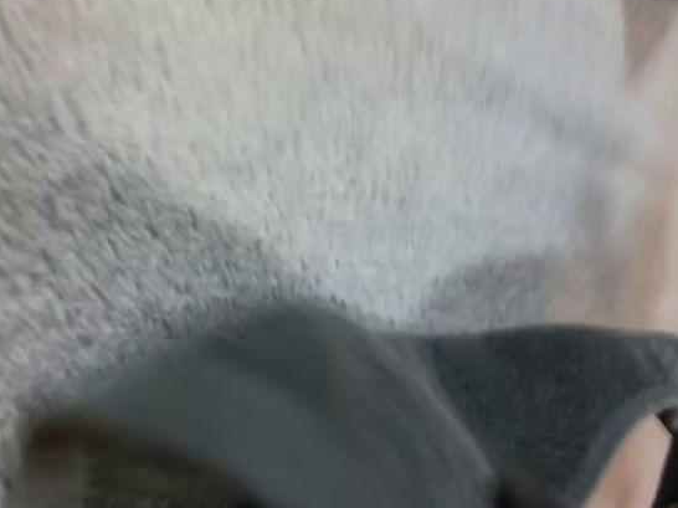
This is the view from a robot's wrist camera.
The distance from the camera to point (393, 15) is 7 in.
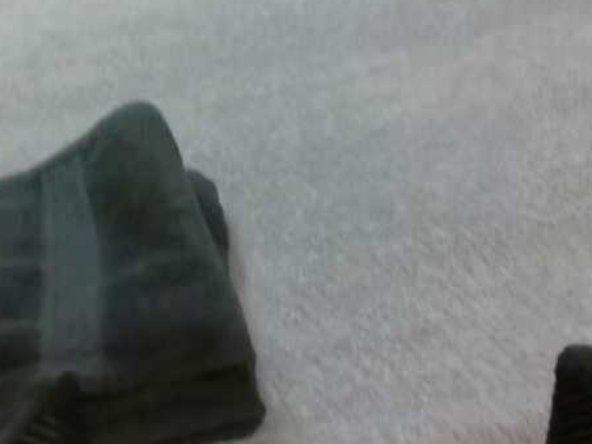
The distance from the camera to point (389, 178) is 17 in.
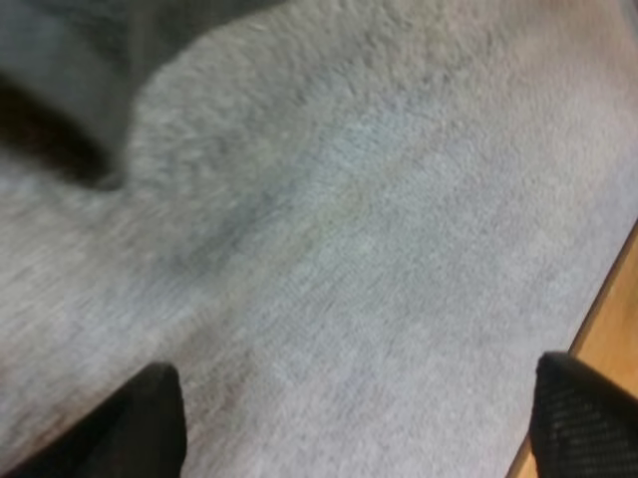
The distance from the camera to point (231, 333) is 7 in.
